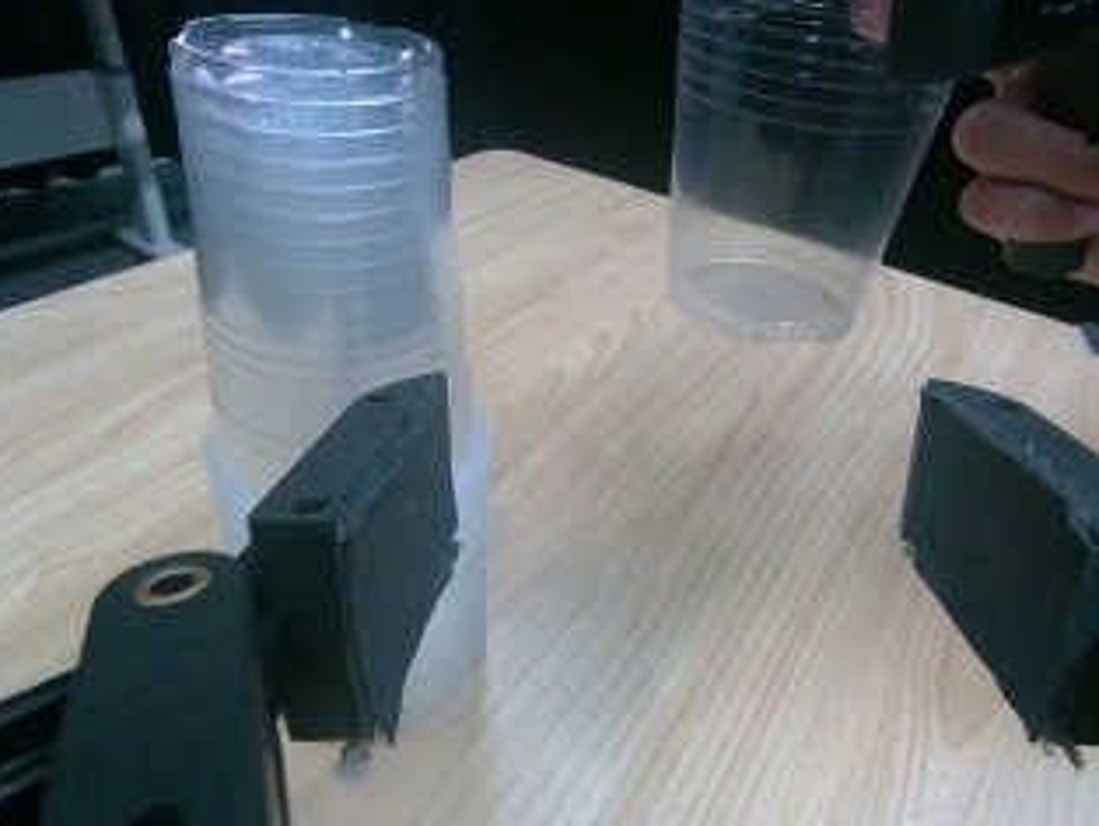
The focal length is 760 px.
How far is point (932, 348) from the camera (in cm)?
46.0
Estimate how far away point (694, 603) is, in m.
0.279
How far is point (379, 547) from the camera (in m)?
0.076
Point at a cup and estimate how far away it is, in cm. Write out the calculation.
Location: (799, 131)
Opposite edges: (672, 157), (913, 169)
Size in the image = √((913 − 672)² + (169 − 157)²) = 241 px
Physical size ≈ 5.3 cm
Depth = focal length × physical size ÷ size in the image = 760 × 5.3 ÷ 241 = 16.7 cm
